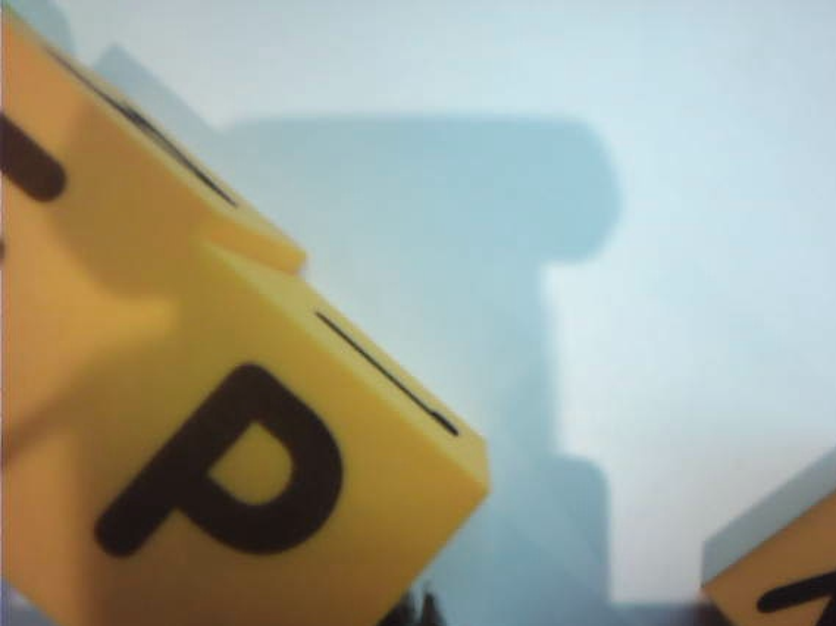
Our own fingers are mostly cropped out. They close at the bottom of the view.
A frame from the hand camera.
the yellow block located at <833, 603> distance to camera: 4.2 in
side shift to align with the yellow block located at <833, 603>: Right: 2.6 in
